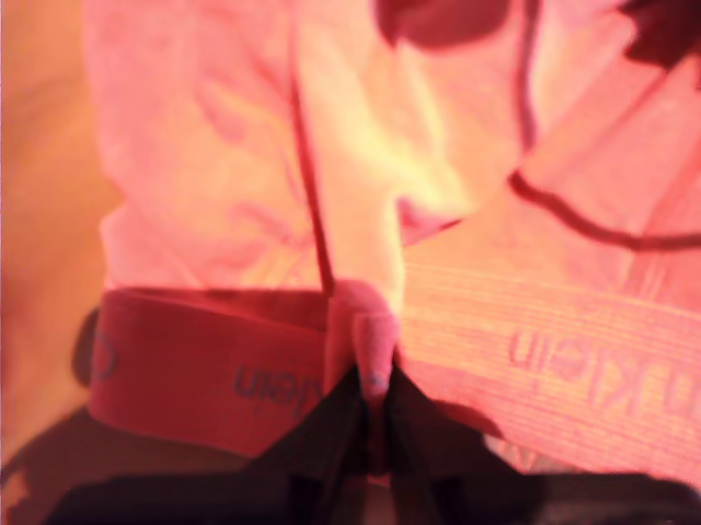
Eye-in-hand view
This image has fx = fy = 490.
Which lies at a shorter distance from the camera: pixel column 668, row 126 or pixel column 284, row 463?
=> pixel column 284, row 463
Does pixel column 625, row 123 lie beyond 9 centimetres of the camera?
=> yes
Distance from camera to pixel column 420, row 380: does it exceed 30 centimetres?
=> no
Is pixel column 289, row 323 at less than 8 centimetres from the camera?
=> no
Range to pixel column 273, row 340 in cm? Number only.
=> 12.6
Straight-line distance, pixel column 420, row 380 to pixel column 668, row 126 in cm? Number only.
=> 9.2
